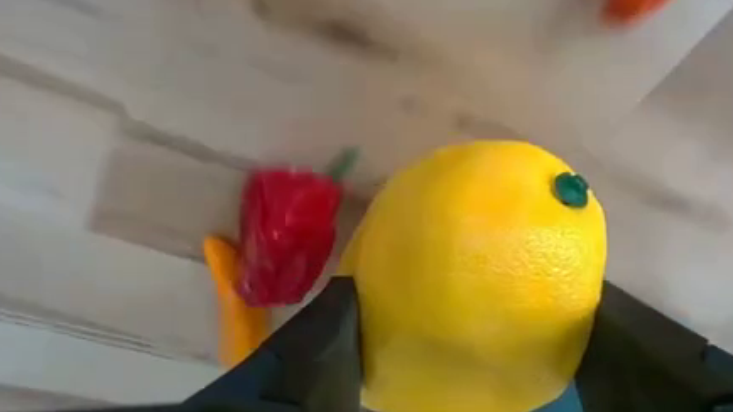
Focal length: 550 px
<question>Which one is more in the foreground, the red pepper at [286, 232] or the yellow lemon at [482, 282]?</question>
<answer>yellow lemon</answer>
<question>Camera-to-point at [657, 12] range in inches? Number only.</question>
<answer>4.3</answer>
<question>Estimate the distance from the camera to the point at [630, 245]. (in inches) Number only.</question>
<answer>6.2</answer>
<question>Can you tell how far the point at [473, 341] is from the camera in inches? Number only.</question>
<answer>3.5</answer>
<question>What's the distance from my viewpoint to the point at [629, 353] in inches? Number only.</question>
<answer>3.0</answer>
<question>Along the viewing direction, how far away is the point at [120, 395] in inches? Number only.</question>
<answer>8.1</answer>
<question>the point at [164, 120] further than 2 inches from cam</question>
<answer>yep</answer>
